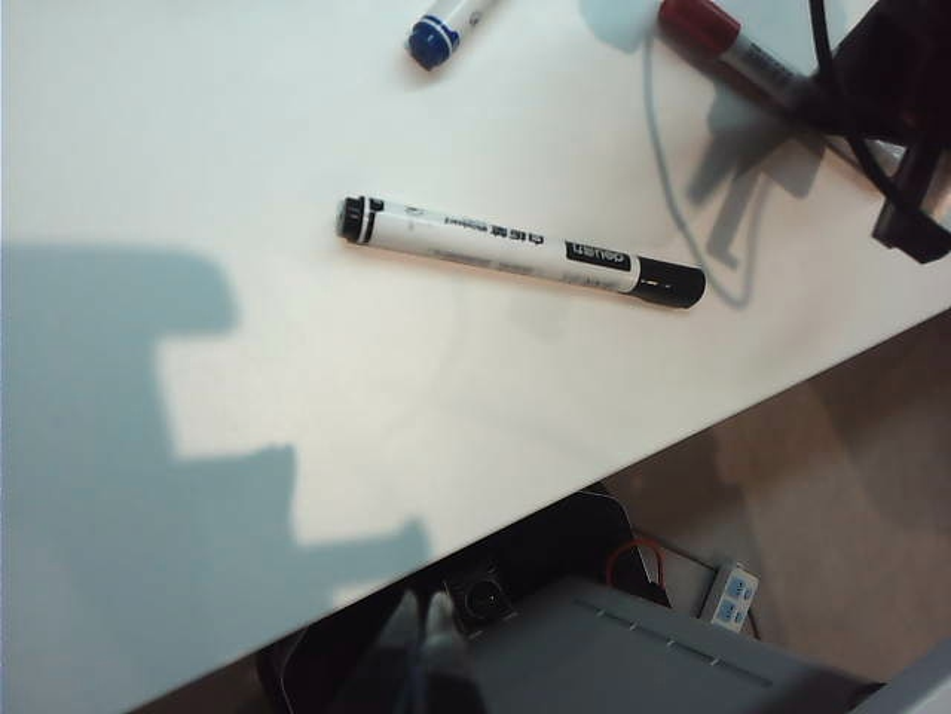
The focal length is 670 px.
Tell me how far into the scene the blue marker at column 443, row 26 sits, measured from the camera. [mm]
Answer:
234
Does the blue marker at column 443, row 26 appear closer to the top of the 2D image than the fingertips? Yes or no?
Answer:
yes
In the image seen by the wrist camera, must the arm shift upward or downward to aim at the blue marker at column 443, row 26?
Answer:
up
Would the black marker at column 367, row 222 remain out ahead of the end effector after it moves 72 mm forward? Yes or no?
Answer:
yes
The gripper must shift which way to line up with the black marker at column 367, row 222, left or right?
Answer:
left
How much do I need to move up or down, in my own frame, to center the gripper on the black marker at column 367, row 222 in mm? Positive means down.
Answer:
-10
